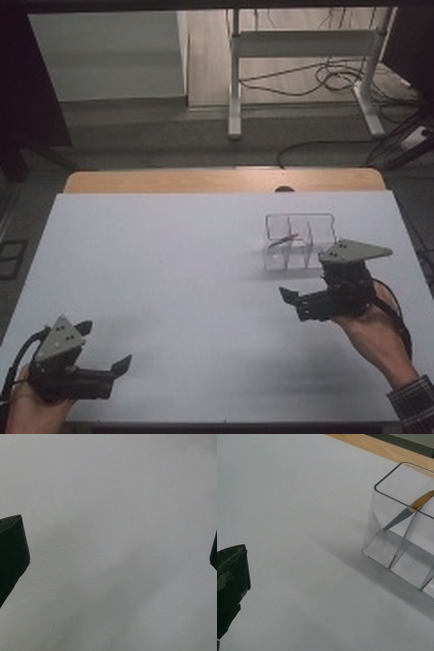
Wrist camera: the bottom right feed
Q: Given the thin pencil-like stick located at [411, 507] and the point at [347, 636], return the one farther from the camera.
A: The point at [347, 636]
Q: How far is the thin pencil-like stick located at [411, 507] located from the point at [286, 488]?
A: 0.234m
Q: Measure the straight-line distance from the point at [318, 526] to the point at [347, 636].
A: 0.149m
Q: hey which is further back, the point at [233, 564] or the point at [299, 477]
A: The point at [299, 477]
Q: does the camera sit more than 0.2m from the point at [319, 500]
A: Yes
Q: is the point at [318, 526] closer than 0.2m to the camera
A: No
